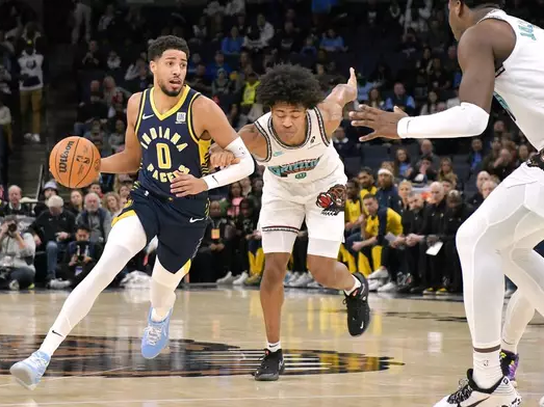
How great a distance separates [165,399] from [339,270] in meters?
2.24

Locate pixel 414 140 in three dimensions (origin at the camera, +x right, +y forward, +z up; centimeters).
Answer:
(242, 1881, 107)

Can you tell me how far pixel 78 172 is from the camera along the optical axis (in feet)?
22.1

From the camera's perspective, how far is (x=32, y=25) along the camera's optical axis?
22886 millimetres

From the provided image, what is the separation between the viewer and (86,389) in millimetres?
5843

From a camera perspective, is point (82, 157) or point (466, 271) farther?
point (82, 157)

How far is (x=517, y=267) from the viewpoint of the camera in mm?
5164

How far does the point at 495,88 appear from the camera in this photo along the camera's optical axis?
4966 mm

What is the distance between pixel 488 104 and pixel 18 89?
1875cm

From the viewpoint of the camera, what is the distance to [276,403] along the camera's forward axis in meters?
5.44

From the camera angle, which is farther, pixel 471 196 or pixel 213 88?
pixel 213 88

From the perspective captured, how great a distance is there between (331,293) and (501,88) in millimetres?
10252

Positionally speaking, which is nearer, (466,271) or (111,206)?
(466,271)

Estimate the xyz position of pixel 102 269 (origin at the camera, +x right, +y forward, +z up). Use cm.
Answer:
(-94, 620, -37)

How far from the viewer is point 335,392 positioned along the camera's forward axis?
5758 millimetres

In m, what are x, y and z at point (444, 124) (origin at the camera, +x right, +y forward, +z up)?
(0.73, 4.69, 0.34)

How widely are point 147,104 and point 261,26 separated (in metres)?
16.3

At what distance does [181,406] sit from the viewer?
5.27 meters

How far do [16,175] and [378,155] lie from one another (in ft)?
23.2

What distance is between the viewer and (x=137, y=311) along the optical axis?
11.6m

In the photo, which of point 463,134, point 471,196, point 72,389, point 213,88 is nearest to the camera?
point 463,134

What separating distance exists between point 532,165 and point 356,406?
1.43 meters

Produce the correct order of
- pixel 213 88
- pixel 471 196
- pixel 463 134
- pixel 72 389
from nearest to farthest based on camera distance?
pixel 463 134 → pixel 72 389 → pixel 471 196 → pixel 213 88
